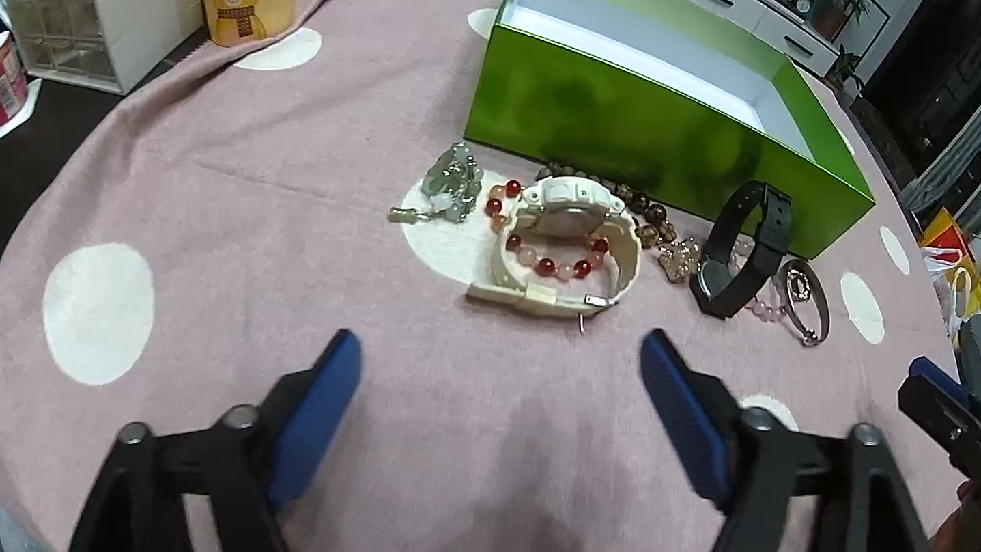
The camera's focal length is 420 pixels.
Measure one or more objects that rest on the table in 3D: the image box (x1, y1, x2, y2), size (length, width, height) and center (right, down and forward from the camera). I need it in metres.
1. white wristwatch: [467, 176, 642, 317], [0.073, 0.050, 0.040], [0.033, -0.008, 0.177] m

